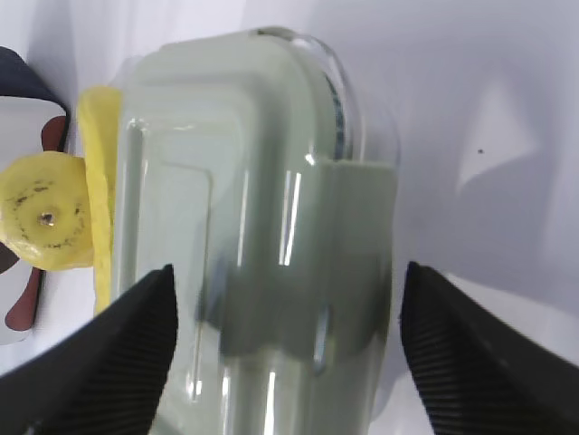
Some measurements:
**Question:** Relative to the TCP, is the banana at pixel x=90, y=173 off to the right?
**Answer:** No.

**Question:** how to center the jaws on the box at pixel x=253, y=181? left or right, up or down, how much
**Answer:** Left: 0.3 in, then up: 1.4 in.

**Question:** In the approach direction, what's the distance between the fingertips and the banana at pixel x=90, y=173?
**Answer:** 4.7 in.

